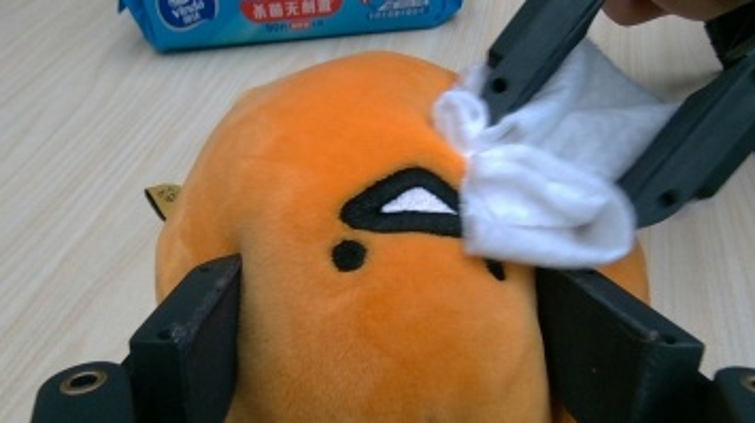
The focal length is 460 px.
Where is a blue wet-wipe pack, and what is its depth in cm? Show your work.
Location: (181, 24)
Edge pixels: (139, 25), (432, 25)
Size in pixels = 432 - 139 = 293 px
Physical size ≈ 18.4 cm
Distance from the camera = focal length × physical size / size in pixels = 460 × 18.4 / 293 = 28.9 cm
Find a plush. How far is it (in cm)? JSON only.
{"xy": [396, 413], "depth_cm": 7.1}
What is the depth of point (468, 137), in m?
0.10
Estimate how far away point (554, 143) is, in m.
0.10
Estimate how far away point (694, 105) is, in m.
0.10
